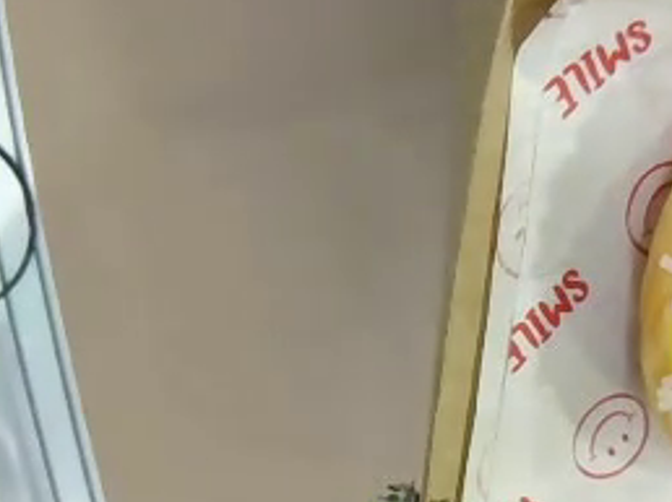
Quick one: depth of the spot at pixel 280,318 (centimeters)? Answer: The spot at pixel 280,318 sits about 47.6 cm away.
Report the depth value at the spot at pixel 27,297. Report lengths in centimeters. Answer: It's roughly 63.6 cm from the lens.
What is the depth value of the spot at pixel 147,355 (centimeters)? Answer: 48.5 cm or so.
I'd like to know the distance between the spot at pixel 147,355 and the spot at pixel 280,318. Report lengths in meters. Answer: Best guess: 0.074 m.
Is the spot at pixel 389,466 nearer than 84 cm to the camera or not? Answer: yes
